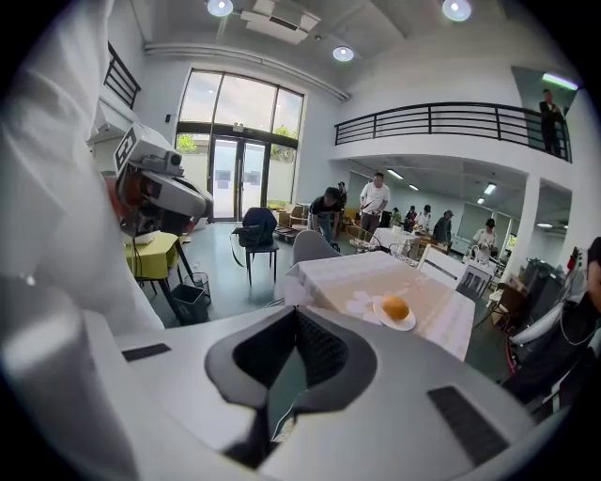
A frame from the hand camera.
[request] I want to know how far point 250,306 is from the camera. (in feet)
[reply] 4.3 feet.
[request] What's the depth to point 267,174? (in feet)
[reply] 13.0 feet.
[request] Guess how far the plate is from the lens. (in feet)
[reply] 1.1 feet.
